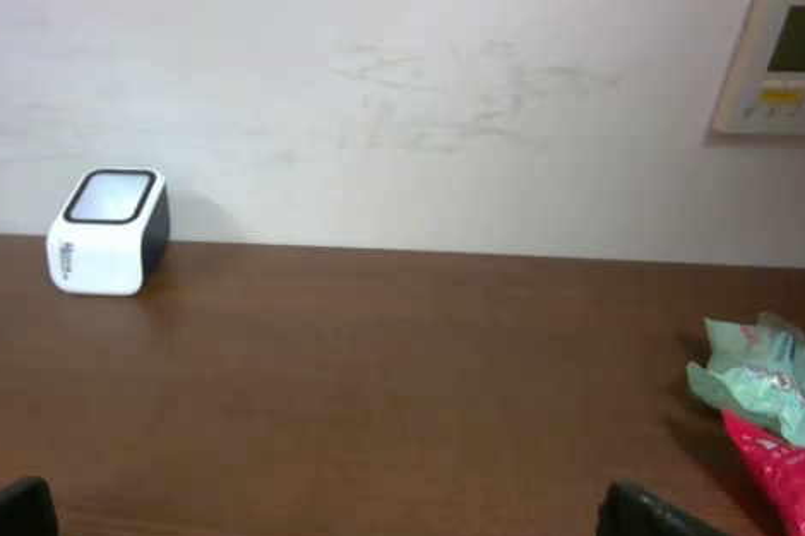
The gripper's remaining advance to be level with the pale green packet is 23.1 cm.
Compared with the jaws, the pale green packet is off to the right.
